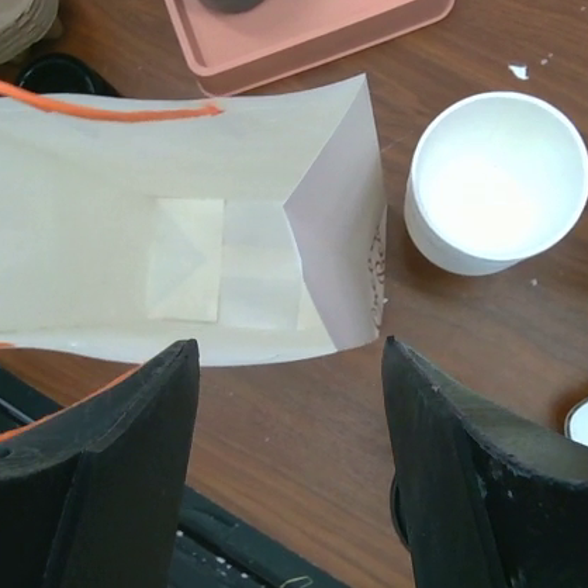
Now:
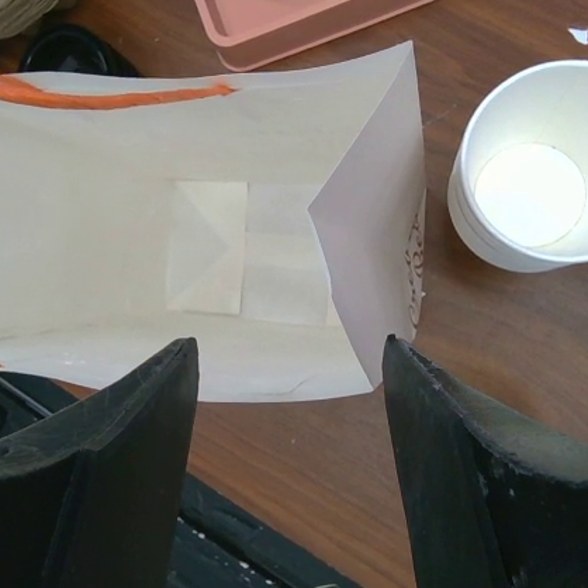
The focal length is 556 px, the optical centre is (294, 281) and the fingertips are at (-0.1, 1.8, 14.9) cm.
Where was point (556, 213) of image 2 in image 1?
[493, 221]
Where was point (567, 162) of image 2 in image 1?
[504, 179]
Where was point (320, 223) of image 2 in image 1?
[295, 225]
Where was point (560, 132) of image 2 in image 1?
[496, 153]
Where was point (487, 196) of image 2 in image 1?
[436, 208]
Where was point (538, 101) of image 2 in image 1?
[475, 127]
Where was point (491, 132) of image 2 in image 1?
[437, 153]
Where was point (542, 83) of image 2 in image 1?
[477, 111]
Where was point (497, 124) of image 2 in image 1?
[442, 146]
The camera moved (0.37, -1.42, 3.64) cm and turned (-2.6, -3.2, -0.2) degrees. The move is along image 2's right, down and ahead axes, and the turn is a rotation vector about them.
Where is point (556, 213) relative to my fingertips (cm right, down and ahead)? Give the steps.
Same point in image 1: (493, 221)
Lens distortion: small
With the camera's turn undone = (493, 221) rotated by (2.6, 3.2, 0.2) degrees = (530, 194)
Shift in x = 530 − 556 = -26 px
Pixels from centre = 530 − 294 = 236 px
Depth = (focal length × move right − pixels from centre × move ahead) ÷ shift = (556 × 0.37 − 236 × 3.64) ÷ (-26) = (205.72 − 859.04) ÷ (-26) = -653.32 ÷ (-26) = 25.1 cm
Right of the camera ≈ 12.0 cm
Down from the camera ≈ -3.1 cm
From the fingertips = (right, down, depth) − fingertips = (12.0, -3.1, 25.1) − (-0.1, 1.8, 14.9) = (12.1, -4.9, 10.2) cm
Would the fingertips close on that exact spot? no
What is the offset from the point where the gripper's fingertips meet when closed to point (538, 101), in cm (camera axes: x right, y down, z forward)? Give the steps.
Same point in image 1: (475, 127)
Lens distortion: small
With the camera's turn undone = (475, 127) rotated by (2.6, 3.2, 0.2) degrees = (513, 97)
Shift in x = 513 − 538 = -25 px
Pixels from centre = 513 − 294 = 219 px
Depth = (focal length × move right − pixels from centre × move ahead) ÷ shift = (556 × 0.37 − 219 × 3.64) ÷ (-25) = (205.72 − 797.16) ÷ (-25) = -591.44 ÷ (-25) = 23.7 cm
Right of the camera ≈ 10.5 cm
Down from the camera ≈ -7.7 cm
From the fingertips = (right, down, depth) − fingertips = (10.5, -7.7, 23.7) − (-0.1, 1.8, 14.9) = (10.6, -9.5, 8.8) cm
Would the fingertips close on that exact spot? no
